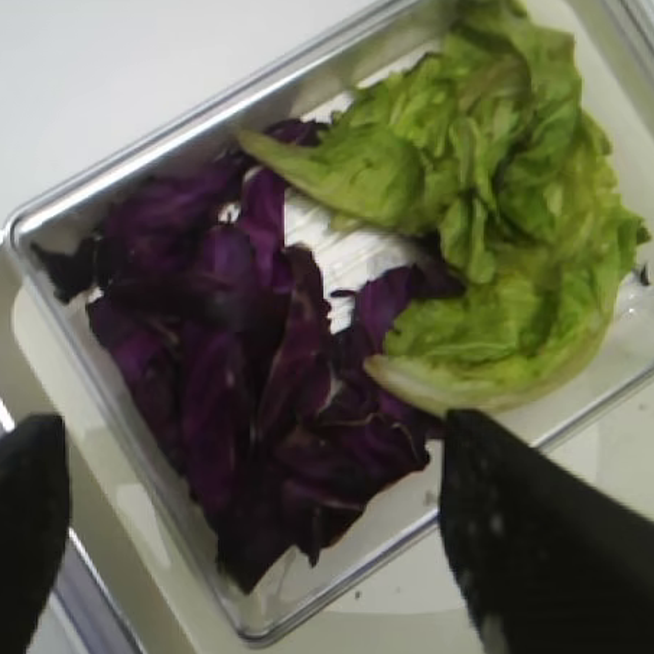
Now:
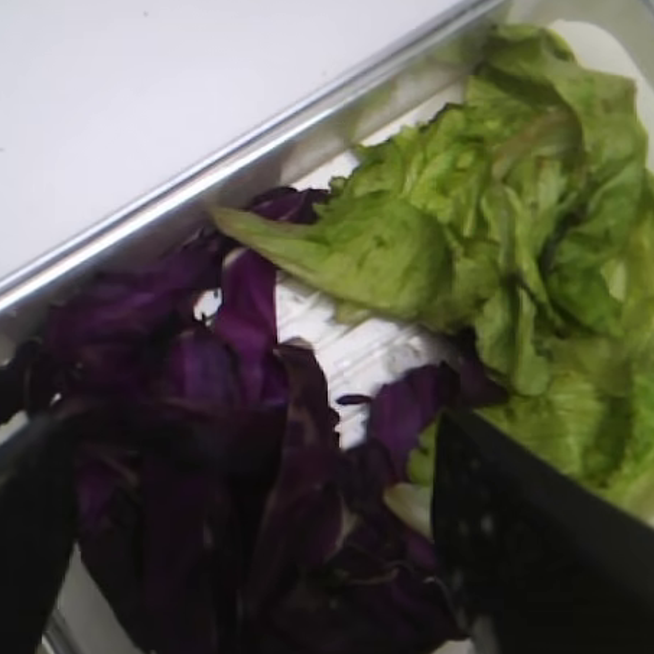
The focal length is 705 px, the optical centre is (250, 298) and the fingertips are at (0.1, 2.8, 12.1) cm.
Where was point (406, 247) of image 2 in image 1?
[389, 169]
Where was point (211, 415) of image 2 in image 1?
[233, 284]
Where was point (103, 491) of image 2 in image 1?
[150, 349]
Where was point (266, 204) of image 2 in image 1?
[279, 131]
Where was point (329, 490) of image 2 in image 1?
[322, 361]
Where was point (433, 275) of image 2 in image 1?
[409, 189]
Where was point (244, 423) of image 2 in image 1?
[259, 297]
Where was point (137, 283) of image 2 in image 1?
[180, 186]
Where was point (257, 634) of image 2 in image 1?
[264, 459]
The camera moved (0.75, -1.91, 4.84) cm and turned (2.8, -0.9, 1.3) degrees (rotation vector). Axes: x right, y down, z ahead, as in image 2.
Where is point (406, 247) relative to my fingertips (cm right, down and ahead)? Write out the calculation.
In image 1: (389, 169)
Lens distortion: small
Without the rotation = (389, 169) rotated by (-2.8, 0.9, -1.3) degrees = (397, 201)
Disparity in y = 201 − 247 = -46 px
Pixels from centre = 201 − 298 = -97 px
Depth = (focal length × move down − pixels from centre × move ahead) ÷ disparity = (705 × (-1.91) − (-97) × 4.84) ÷ (-46) = (-1346.55 − (-469.48)) ÷ (-46) = -877.07 ÷ (-46) = 19.1 cm
Right of the camera = (x − centre x) × depth ÷ focal length = (406 − 250) × 19.1 ÷ 705 = 4.2 cm
Down from the camera = (y − centre y) × depth ÷ focal length = (247 − 298) × 19.1 ÷ 705 = -1.4 cm
From the fingertips = (right, down, depth) − fingertips = (4.2, -1.4, 19.1) − (0.1, 2.8, 12.1) = (4.1, -4.2, 7.0) cm
Between the fingers? no
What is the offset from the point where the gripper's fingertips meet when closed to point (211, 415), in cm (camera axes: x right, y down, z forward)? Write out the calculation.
In image 1: (233, 284)
Lens distortion: small
Without the rotation = (233, 284) rotated by (-2.8, 0.9, -1.3) degrees = (244, 319)
Disparity in y = 319 − 415 = -96 px
Pixels from centre = 319 − 298 = 21 px
Depth = (focal length × move down − pixels from centre × move ahead) ÷ disparity = (705 × (-1.91) − 21 × 4.84) ÷ (-96) = (-1346.55 − 101.64) ÷ (-96) = -1448.19 ÷ (-96) = 15.1 cm
Right of the camera = (x − centre x) × depth ÷ focal length = (211 − 250) × 15.1 ÷ 705 = -0.8 cm
Down from the camera = (y − centre y) × depth ÷ focal length = (415 − 298) × 15.1 ÷ 705 = 2.5 cm
From the fingertips = (right, down, depth) − fingertips = (-0.8, 2.5, 15.1) − (0.1, 2.8, 12.1) = (-0.9, -0.3, 3.0) cm
Between the fingers? no
